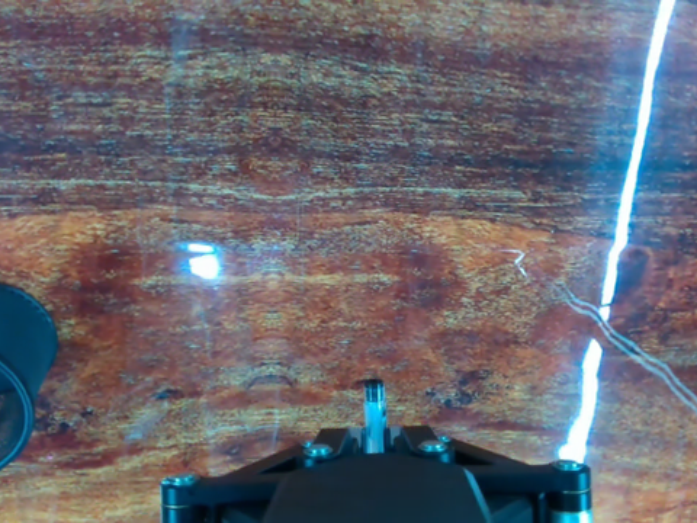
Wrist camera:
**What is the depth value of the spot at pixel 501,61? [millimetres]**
Roughly 457 millimetres.

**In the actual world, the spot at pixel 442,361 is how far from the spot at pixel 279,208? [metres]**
Roughly 0.184 metres.

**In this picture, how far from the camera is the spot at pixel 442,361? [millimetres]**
Roughly 530 millimetres.

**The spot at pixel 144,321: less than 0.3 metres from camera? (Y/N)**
N.

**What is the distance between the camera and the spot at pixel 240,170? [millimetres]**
Roughly 452 millimetres.

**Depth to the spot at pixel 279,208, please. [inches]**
Roughly 18.3 inches.

